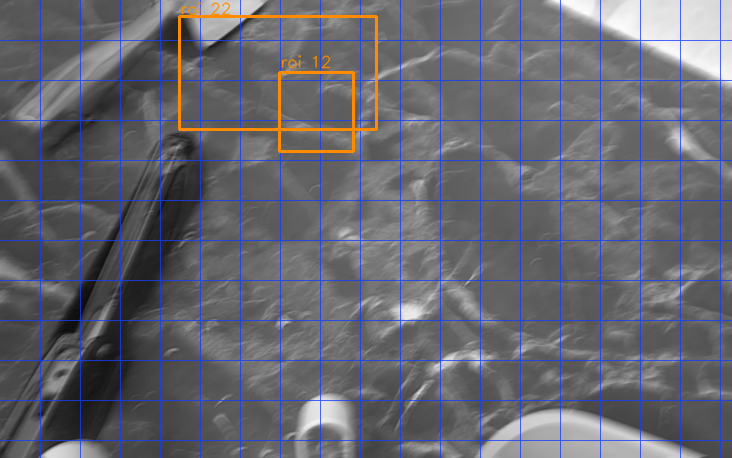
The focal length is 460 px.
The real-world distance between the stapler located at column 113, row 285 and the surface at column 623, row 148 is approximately three hundred eighty-six millimetres.
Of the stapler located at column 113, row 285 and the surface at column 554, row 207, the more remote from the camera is the surface at column 554, row 207.
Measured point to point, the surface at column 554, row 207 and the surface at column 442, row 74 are one hundred fifty-three millimetres apart.
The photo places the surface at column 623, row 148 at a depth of three hundred eighty millimetres.
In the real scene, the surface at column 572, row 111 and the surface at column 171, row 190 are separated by three hundred twenty-five millimetres, point to point.
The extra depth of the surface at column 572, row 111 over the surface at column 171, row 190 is ninety-six millimetres.
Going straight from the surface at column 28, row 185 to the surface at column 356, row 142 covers two hundred twenty-two millimetres.
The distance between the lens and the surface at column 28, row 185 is three hundred thirty-nine millimetres.
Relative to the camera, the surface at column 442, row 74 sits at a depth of four hundred twenty millimetres.
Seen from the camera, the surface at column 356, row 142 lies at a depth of three hundred seventy-two millimetres.
